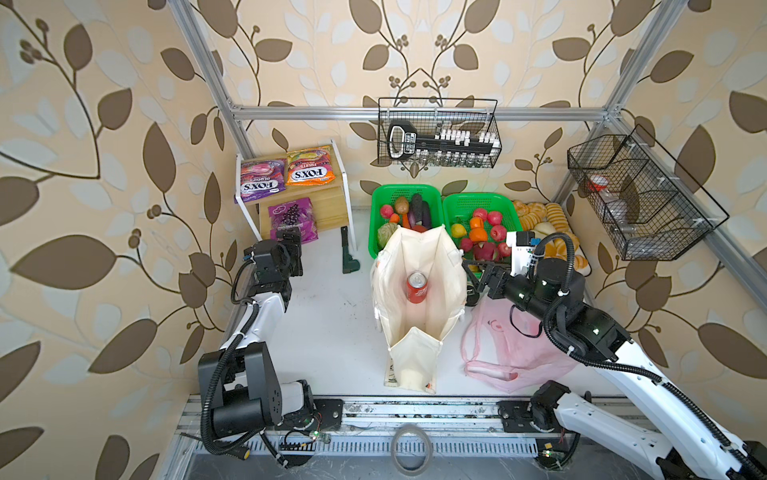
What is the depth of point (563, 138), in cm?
101.2
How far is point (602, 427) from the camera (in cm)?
55.1
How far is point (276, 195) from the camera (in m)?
0.799
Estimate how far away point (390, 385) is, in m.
0.796
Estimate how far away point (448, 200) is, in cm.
112.9
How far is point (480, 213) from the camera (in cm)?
114.0
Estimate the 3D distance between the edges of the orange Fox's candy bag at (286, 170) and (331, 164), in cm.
12.4
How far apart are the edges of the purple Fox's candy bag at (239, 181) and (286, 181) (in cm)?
12.5
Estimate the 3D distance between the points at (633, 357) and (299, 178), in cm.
80.1
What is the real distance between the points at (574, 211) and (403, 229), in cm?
78.4
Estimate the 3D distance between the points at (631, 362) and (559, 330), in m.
0.101
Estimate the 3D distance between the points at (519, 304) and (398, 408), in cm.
44.2
